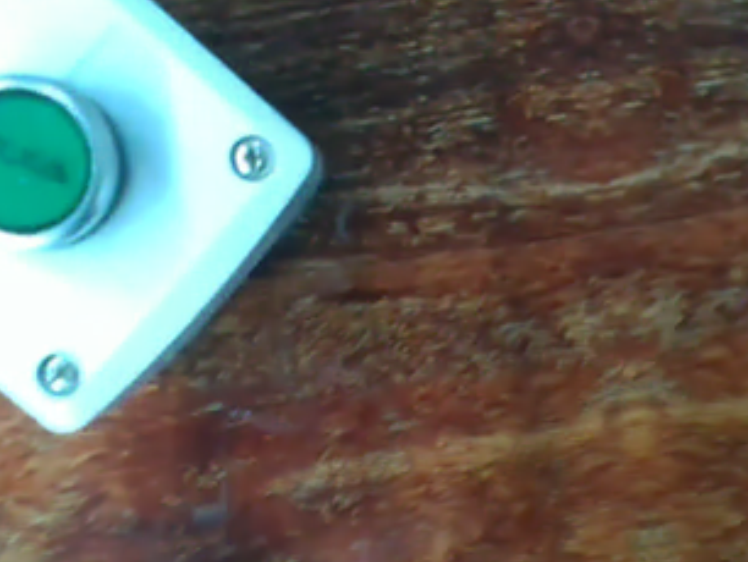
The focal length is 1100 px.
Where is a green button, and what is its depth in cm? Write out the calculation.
Position in the image: (18, 157)
Endpoints: (19, 89), (19, 233)
Size in the image = 233 − 89 = 144 px
Physical size ≈ 2.3 cm
Depth = focal length × physical size ÷ size in the image = 1100 × 2.3 ÷ 144 = 17.6 cm
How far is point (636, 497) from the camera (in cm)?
28.1
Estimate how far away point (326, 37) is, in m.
0.27
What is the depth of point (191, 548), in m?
0.28
